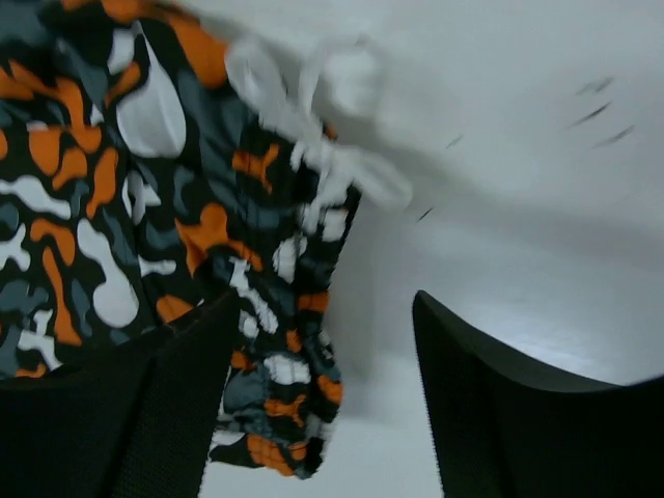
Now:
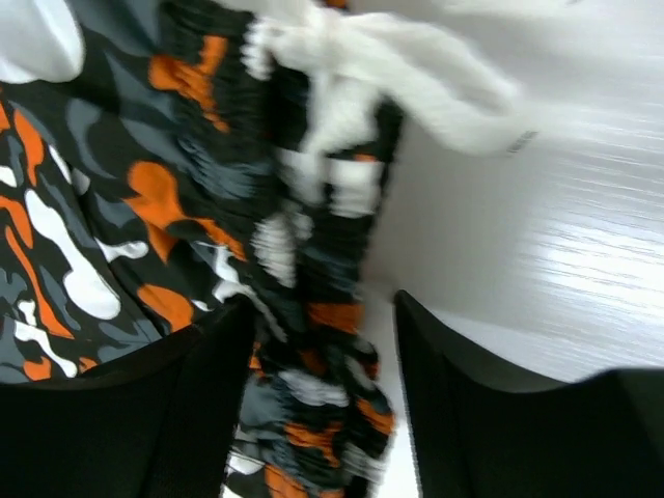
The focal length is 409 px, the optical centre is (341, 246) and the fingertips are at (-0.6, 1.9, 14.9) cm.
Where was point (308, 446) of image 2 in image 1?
[280, 415]
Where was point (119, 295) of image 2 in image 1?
[140, 304]
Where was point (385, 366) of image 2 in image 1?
[338, 357]
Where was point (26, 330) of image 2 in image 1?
[32, 339]
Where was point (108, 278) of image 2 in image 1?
[137, 289]
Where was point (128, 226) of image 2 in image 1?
[168, 249]
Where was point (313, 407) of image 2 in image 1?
[285, 385]
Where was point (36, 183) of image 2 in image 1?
[94, 215]
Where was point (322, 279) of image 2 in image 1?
[309, 279]
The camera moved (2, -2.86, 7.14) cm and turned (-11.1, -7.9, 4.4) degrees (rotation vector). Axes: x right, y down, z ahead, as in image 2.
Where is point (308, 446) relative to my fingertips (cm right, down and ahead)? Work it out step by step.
Same point in image 1: (280, 415)
Lens distortion: small
Without the rotation = (280, 415) rotated by (11.1, 7.9, -4.4) degrees = (348, 329)
Disparity in y = 329 - 446 = -117 px
Pixels from centre = 329 - 246 = 83 px
Depth = (focal length · move down - pixels from centre · move ahead) / disparity = (409 · (-2.86) - 83 · 7.14) / (-117) = (-1169.74 - 592.62) / (-117) = -1762.36 / (-117) = 15.1 cm
Right of the camera = (x - centre x) · depth / focal length = (308 - 341) · 15.1 / 409 = -1.2 cm
Down from the camera = (y - centre y) · depth / focal length = (446 - 246) · 15.1 / 409 = 7.4 cm
Offset = (right, down, depth) - fingertips = (-1.2, 7.4, 15.1) - (-0.6, 1.9, 14.9) = (-0.6, 5.5, 0.2) cm
Between the fingers? no
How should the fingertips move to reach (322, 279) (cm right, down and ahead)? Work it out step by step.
Same point in image 1: (309, 279)
Lens distortion: small
Without the rotation = (309, 279) rotated by (11.1, 7.9, -4.4) degrees = (365, 200)
Disparity in y = 200 - 279 = -79 px
Pixels from centre = 200 - 246 = -46 px
Depth = (focal length · move down - pixels from centre · move ahead) / disparity = (409 · (-2.86) - (-46) · 7.14) / (-79) = (-1169.74 - (-328.44)) / (-79) = -841.3 / (-79) = 10.6 cm
Right of the camera = (x - centre x) · depth / focal length = (322 - 341) · 10.6 / 409 = -0.5 cm
Down from the camera = (y - centre y) · depth / focal length = (279 - 246) · 10.6 / 409 = 0.9 cm
Offset = (right, down, depth) - fingertips = (-0.5, 0.9, 10.6) - (-0.6, 1.9, 14.9) = (0.1, -1.0, -4.3) cm
Between the fingers? no
